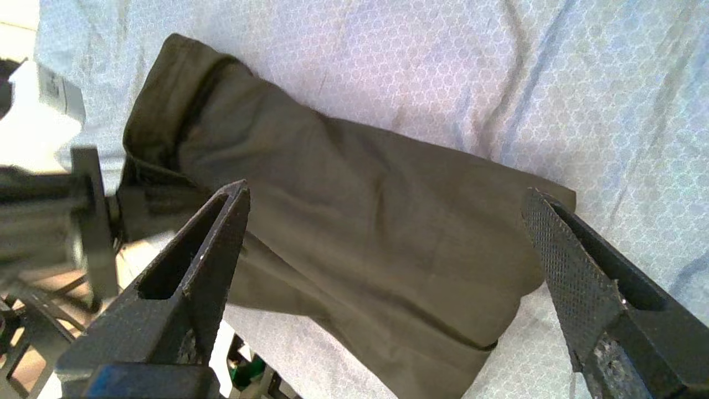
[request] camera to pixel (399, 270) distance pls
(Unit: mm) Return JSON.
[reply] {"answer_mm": 222}
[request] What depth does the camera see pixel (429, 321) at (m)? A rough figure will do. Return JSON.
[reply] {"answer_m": 0.22}
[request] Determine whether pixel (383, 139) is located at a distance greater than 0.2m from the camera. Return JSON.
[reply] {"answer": true}
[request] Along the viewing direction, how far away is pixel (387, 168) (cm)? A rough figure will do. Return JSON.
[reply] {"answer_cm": 24}
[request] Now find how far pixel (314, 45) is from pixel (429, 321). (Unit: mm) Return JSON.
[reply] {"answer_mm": 215}
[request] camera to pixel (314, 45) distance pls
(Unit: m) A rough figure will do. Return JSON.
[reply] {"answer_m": 0.27}
